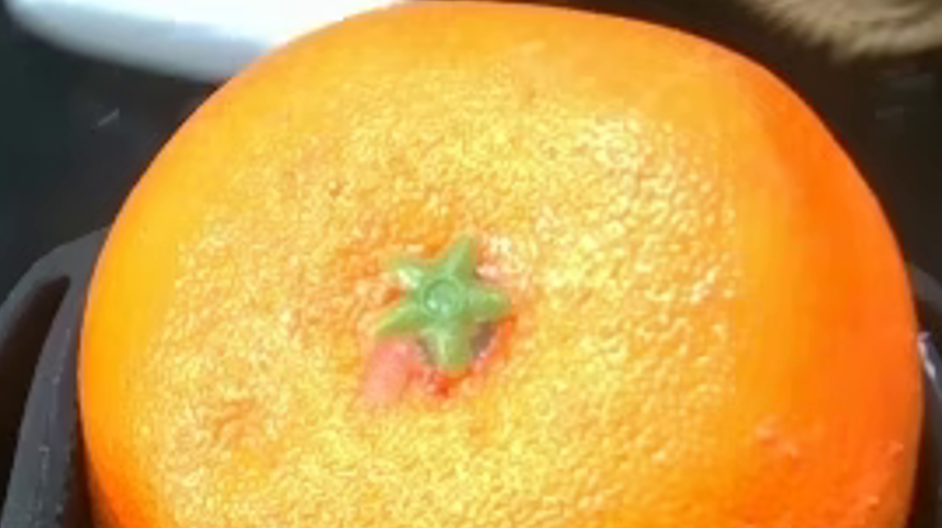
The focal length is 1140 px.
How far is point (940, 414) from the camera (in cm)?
9.8
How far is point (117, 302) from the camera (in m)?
0.098
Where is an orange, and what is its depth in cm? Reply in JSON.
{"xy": [506, 368], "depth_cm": 8.6}
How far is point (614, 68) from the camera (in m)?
0.097
